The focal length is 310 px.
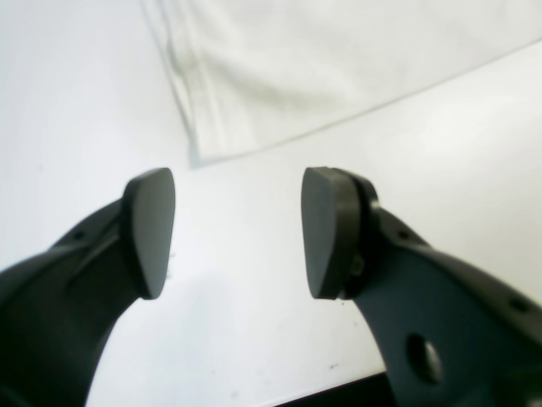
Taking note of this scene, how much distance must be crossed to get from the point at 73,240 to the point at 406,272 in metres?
0.082

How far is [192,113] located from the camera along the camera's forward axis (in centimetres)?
20.9

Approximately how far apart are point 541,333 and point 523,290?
6.29 inches

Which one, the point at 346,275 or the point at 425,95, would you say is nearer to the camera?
the point at 346,275

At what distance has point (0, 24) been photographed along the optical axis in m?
0.244

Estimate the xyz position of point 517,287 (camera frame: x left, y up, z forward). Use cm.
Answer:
(-13.5, -4.6, 17.8)

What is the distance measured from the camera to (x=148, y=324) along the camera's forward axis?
18.9 cm

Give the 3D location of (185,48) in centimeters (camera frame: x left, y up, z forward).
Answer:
(6.2, 11.2, 21.8)

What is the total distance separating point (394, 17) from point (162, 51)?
0.160 meters

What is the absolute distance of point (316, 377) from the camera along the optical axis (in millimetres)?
175

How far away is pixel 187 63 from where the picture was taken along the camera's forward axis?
216mm

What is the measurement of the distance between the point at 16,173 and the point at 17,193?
16 mm

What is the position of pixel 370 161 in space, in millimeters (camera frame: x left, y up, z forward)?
(-61, 26, 195)

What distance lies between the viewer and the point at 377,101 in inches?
7.88

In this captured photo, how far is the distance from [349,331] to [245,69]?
179mm

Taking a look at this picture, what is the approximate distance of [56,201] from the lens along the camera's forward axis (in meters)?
0.209

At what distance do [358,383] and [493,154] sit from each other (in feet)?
0.500

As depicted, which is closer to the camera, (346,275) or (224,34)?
(346,275)

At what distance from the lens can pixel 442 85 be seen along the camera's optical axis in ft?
0.652

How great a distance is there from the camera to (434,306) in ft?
0.219
